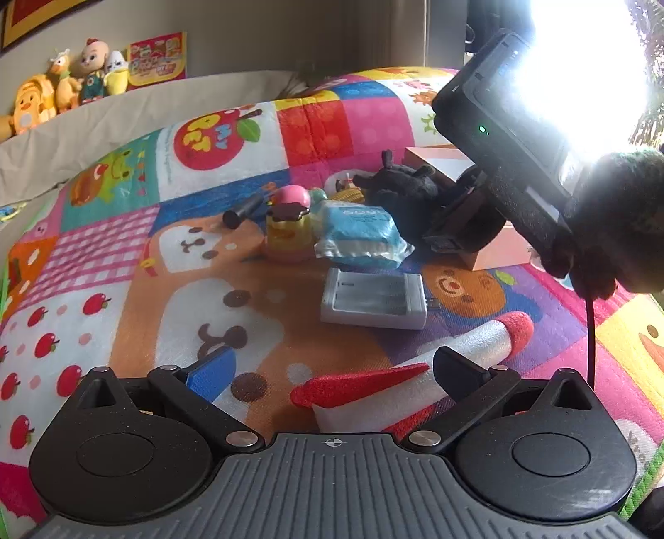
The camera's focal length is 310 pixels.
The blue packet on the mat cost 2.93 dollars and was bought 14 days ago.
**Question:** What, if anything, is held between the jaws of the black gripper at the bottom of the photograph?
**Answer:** The jaws appear open, with nothing held between them.

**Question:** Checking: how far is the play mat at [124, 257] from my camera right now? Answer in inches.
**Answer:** 11.5 in

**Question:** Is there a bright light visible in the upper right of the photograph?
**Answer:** Yes, there is.

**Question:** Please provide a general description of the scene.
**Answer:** A brightly coloured mat printed with cartoon animals and fruit is spread out, with several small objects lying on it. A black gripper is visible along the bottom edge, and a dark device with a cable appears on the right. More toys stand in a row in the background on the left.

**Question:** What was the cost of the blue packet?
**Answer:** 2.93 dollars

